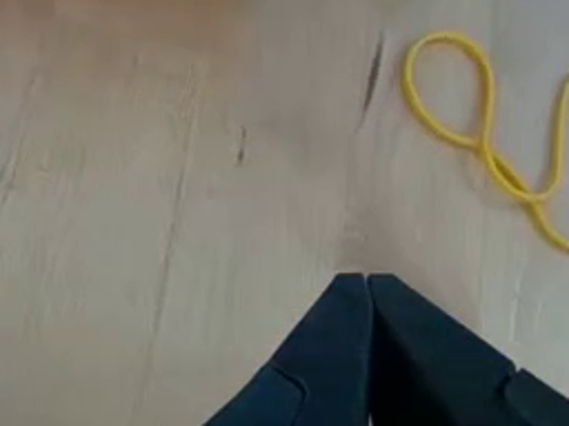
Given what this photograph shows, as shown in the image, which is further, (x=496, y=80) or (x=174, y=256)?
(x=496, y=80)

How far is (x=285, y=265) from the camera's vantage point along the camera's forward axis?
0.656ft

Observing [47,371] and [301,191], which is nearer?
[47,371]

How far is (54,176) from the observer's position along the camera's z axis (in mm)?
186

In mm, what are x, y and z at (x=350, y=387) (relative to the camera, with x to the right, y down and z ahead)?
(6, 17, 70)

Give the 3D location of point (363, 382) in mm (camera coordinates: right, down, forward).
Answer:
(8, 17, 72)

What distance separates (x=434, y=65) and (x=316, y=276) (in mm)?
84

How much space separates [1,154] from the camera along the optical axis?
18.3 centimetres

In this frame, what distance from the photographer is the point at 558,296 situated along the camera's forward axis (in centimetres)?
22.7

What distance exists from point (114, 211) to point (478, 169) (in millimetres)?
115

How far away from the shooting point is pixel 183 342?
7.30 inches

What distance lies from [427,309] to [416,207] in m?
0.13

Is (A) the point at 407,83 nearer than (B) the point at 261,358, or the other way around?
(B) the point at 261,358

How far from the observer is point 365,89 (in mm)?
224

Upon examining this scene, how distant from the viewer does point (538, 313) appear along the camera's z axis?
223mm

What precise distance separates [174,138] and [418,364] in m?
0.14

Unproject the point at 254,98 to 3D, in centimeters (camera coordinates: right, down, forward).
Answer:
(-0.9, -3.4, 21.1)

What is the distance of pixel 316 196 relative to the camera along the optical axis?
0.21 metres

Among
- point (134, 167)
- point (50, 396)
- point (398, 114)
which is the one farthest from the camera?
point (398, 114)

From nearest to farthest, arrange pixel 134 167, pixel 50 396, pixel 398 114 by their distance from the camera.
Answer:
1. pixel 50 396
2. pixel 134 167
3. pixel 398 114

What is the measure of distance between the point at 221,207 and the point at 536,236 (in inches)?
4.06

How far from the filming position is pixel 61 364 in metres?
0.17
